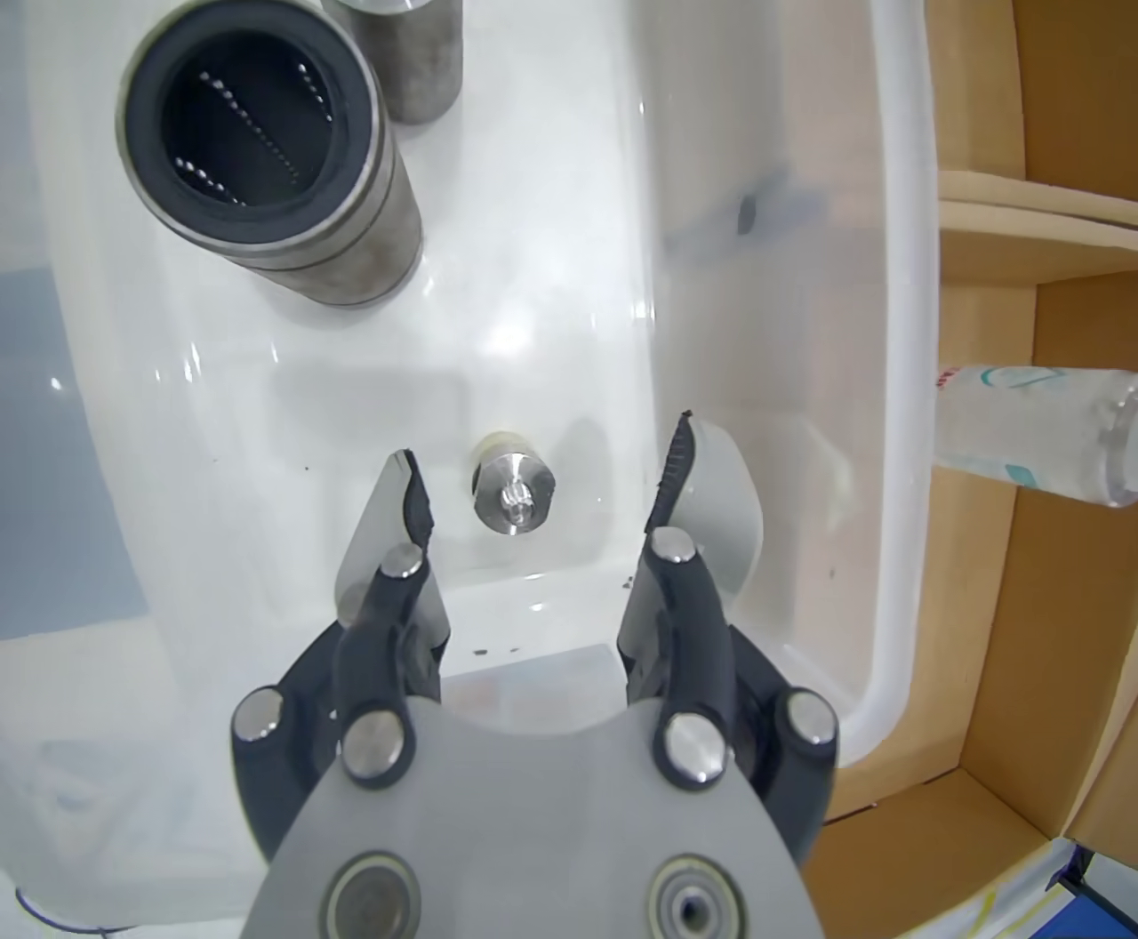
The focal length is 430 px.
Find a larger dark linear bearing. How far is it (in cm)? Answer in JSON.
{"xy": [254, 132], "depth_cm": 10.1}
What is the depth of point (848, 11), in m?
0.072
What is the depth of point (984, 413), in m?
0.131
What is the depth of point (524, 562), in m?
0.179
